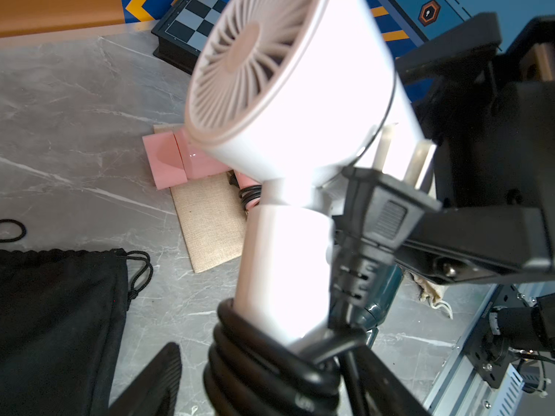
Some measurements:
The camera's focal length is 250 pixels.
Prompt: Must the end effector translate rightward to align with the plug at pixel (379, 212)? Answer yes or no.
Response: Yes

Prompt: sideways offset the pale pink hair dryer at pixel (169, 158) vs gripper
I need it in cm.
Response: 12.2 centimetres to the left

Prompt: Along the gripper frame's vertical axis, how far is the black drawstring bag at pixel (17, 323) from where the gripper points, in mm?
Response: 87 millimetres down

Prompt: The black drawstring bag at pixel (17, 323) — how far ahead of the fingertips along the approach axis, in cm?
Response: 8.9 centimetres

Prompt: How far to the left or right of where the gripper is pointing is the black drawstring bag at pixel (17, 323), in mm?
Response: 216 millimetres to the left

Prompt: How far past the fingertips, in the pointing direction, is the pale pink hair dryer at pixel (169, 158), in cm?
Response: 24.5 centimetres

